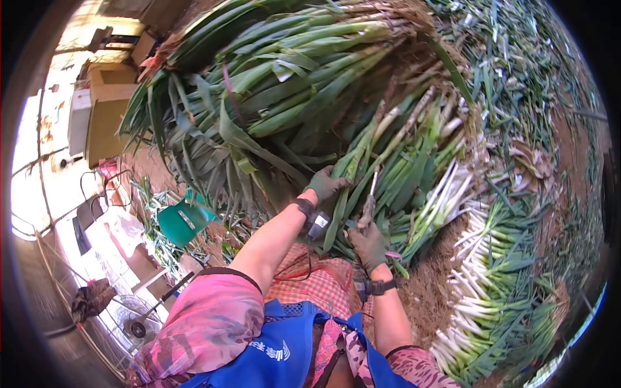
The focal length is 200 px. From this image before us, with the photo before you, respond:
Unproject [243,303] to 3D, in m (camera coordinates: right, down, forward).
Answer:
(-0.078, 0.116, 0.189)

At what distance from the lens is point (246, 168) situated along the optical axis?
0.441 meters

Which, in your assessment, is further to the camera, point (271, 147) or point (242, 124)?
point (271, 147)

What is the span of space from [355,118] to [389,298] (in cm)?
46.1

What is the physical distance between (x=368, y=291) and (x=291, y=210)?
267mm

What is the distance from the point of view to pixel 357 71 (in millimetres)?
398

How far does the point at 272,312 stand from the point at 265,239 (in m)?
0.134

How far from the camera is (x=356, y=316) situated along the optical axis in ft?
1.088

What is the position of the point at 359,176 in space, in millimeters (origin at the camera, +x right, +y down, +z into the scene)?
(129, -66, 556)

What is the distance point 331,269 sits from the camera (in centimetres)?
58.2

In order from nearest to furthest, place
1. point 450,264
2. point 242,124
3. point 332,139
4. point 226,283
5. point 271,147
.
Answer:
point 226,283, point 242,124, point 271,147, point 332,139, point 450,264

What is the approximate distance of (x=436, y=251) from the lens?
3.118 ft

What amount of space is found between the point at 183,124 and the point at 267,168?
0.264m

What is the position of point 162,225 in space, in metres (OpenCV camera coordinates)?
(-0.865, 0.152, 0.882)

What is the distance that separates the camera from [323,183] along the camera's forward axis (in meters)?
0.481

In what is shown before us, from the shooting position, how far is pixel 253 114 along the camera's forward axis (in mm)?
387

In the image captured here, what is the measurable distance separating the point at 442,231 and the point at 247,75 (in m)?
1.151

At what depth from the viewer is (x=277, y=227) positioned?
0.376m

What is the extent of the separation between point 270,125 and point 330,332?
39.0 cm

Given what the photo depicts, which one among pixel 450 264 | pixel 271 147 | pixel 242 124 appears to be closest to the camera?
pixel 242 124

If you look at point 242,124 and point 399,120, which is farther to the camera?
point 399,120

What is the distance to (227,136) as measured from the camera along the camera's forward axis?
1.262 feet

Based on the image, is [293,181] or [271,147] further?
[293,181]
